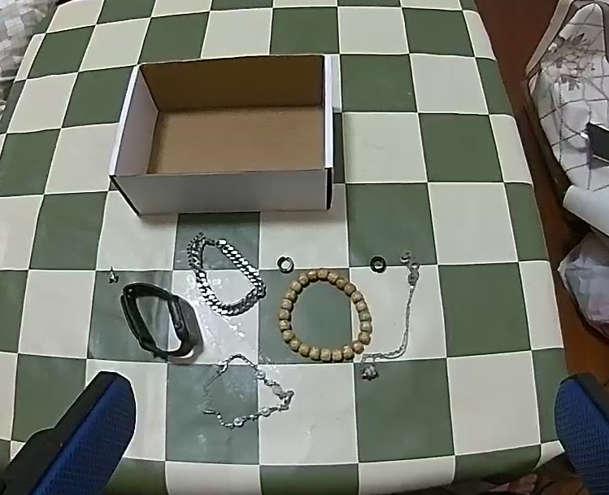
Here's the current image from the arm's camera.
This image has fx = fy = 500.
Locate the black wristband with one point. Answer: (159, 319)
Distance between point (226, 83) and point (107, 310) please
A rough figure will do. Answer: They're about 24 cm apart.
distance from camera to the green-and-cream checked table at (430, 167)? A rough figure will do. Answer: The depth is 46 cm.
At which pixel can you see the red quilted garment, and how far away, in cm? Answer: I can't spot any red quilted garment.
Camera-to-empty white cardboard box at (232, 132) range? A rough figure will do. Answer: Approximately 48 cm.
